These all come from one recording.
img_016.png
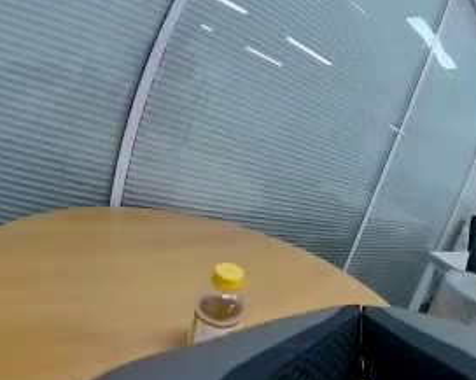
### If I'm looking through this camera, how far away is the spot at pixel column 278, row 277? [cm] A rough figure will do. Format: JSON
{"answer_cm": 70}

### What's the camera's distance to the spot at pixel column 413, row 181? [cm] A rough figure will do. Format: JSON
{"answer_cm": 132}

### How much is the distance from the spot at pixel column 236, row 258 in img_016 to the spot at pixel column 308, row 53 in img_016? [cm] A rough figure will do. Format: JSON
{"answer_cm": 75}

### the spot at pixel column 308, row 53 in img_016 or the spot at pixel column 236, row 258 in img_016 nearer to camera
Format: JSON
{"answer": "spot at pixel column 236, row 258 in img_016"}

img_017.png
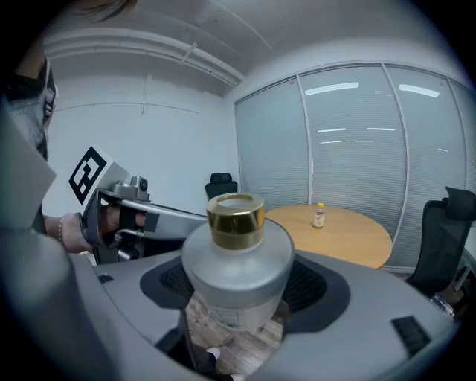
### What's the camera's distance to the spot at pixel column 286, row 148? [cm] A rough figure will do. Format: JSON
{"answer_cm": 130}

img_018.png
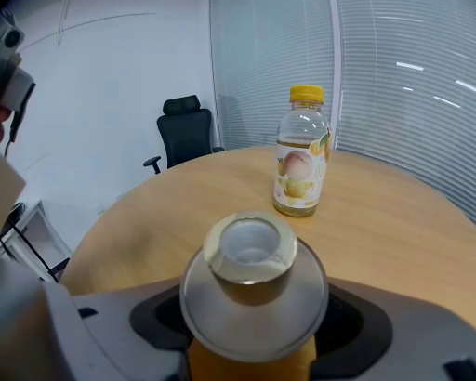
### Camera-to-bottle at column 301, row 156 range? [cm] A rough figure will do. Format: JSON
{"answer_cm": 15}

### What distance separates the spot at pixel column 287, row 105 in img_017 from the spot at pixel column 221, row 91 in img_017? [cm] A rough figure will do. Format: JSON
{"answer_cm": 136}

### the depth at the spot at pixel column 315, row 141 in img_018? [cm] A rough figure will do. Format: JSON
{"answer_cm": 14}

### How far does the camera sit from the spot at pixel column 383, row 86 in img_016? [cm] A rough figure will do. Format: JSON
{"answer_cm": 104}

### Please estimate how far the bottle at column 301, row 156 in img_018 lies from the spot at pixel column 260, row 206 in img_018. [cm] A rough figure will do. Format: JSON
{"answer_cm": 11}

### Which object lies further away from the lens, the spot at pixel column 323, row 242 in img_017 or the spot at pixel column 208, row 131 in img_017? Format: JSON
{"answer": "spot at pixel column 208, row 131 in img_017"}

